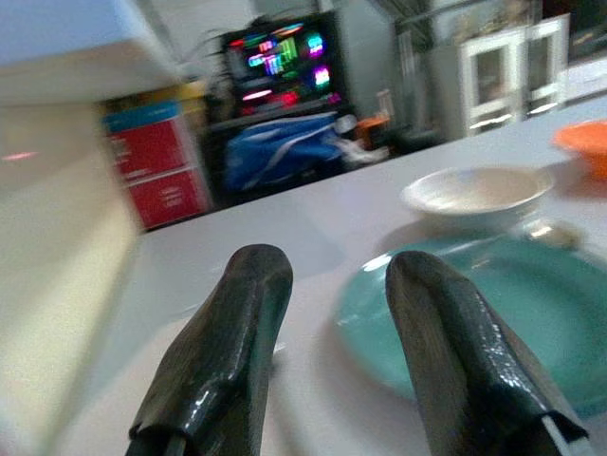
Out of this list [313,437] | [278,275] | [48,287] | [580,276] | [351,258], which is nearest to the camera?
[278,275]

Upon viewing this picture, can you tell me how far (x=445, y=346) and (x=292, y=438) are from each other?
214mm

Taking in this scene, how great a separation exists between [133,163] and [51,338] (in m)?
0.51

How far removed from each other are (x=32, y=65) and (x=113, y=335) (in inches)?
11.54

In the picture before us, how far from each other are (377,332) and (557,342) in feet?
0.39

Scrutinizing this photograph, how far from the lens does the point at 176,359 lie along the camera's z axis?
0.205 ft

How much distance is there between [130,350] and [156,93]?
62.3cm

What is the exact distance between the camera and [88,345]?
0.41 metres

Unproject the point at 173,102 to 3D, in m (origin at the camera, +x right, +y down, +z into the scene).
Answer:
(-0.274, -0.260, 0.791)

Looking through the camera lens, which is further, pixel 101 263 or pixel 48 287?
pixel 101 263

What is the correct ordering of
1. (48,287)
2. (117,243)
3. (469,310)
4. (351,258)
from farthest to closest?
(117,243), (351,258), (48,287), (469,310)

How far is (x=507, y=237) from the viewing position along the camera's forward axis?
0.36m

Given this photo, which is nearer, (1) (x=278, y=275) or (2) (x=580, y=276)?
(1) (x=278, y=275)

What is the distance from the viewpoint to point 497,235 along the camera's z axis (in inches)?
14.64

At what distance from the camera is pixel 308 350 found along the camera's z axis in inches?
12.57

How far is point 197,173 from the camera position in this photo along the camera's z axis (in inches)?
32.12

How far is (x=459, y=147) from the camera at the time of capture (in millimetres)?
807

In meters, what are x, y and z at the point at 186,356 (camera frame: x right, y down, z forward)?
(-0.019, 0.020, 0.062)

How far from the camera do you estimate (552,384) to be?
2.33 inches

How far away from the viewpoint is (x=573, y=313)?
273mm

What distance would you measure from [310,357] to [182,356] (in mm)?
262

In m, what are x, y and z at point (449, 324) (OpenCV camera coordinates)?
(0.025, 0.016, 0.067)

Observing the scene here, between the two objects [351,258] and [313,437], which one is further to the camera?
[351,258]
